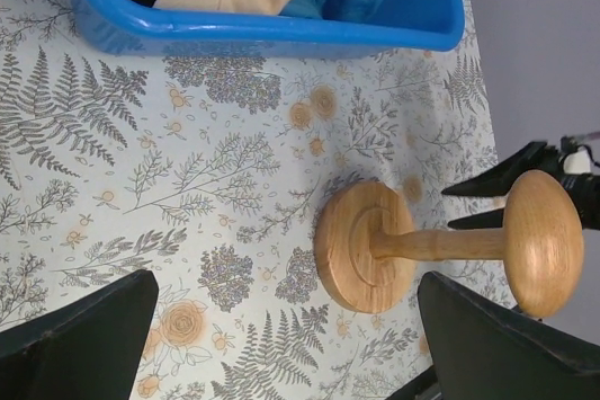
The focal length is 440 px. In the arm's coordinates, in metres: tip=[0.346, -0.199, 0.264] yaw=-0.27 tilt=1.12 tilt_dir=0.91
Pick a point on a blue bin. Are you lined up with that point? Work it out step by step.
Blue bin: pixel (420, 15)
Where the gripper would land if lowered straight down: (92, 273)
Offset right in the picture ≈ 0.300 m
Offset up in the picture ≈ 0.282 m
Picture right, in the arm's axes = (cos(yaw), sin(yaw)) = (cos(-0.27), sin(-0.27)) = (0.964, -0.267)
Picture up, in the arm's axes = (-sin(yaw), cos(yaw)) = (0.267, 0.964)
Move = offset right · picture right + offset up · picture up = 0.300 · (0.964, -0.267) + 0.282 · (0.267, 0.964) = (0.364, 0.192) m
New position = tip + move = (0.346, -0.199) + (0.364, 0.192) = (0.710, -0.007) m
Distance to move = √(0.364² + 0.192²) = 0.412 m
Lined up (within 0.02 m)? 0.412 ≥ 0.02, so no
